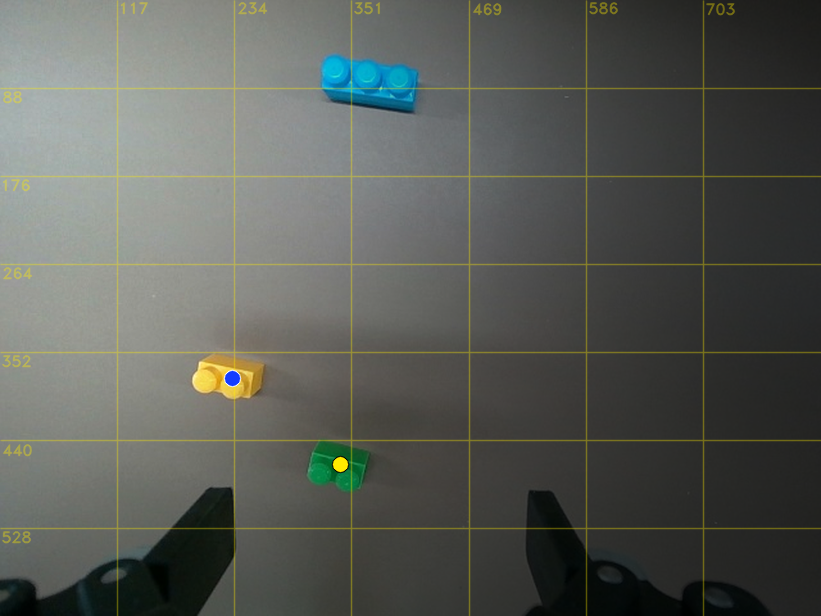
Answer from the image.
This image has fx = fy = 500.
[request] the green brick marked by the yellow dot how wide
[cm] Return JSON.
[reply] {"estimate_cm": 6.4}
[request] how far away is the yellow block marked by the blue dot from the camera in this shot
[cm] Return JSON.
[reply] {"estimate_cm": 53.8}
